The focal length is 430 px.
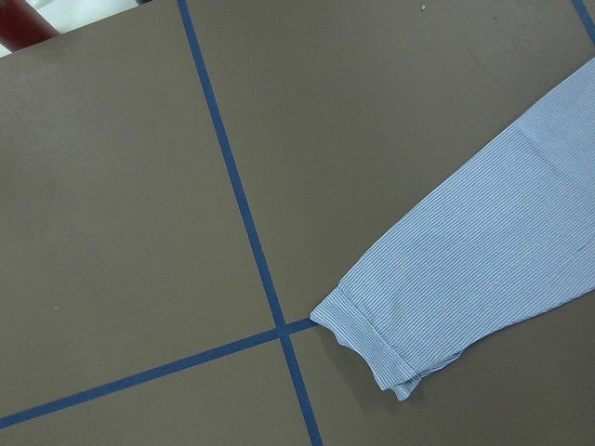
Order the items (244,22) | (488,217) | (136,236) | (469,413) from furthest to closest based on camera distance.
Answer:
(244,22) → (136,236) → (488,217) → (469,413)

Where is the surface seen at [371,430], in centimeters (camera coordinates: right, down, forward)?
(6.8, 19.1, 40.2)

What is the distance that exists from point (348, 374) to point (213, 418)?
136 mm

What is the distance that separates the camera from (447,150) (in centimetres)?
43.9

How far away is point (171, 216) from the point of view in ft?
1.489

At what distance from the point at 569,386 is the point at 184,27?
0.538 meters

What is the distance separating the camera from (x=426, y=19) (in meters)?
0.465

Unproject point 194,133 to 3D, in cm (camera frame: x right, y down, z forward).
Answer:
(-11.2, -10.0, 46.7)

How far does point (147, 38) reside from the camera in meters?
0.492

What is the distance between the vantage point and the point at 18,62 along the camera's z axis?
19.80 inches

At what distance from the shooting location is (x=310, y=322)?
0.423 metres

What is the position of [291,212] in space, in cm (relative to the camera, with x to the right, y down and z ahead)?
(-0.7, -1.4, 44.3)

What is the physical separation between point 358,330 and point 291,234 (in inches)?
4.50

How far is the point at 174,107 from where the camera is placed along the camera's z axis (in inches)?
18.69

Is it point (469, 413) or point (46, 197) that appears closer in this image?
point (469, 413)

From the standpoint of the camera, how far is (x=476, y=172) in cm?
43.2

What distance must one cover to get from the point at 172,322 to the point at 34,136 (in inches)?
10.47

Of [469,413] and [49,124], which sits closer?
[469,413]

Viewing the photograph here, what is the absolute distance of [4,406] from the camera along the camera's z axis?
17.18 inches

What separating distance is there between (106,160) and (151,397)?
25.3 centimetres

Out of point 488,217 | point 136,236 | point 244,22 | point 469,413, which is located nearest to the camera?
point 469,413

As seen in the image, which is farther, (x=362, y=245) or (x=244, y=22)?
(x=244, y=22)

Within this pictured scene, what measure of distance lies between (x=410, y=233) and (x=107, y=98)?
363mm
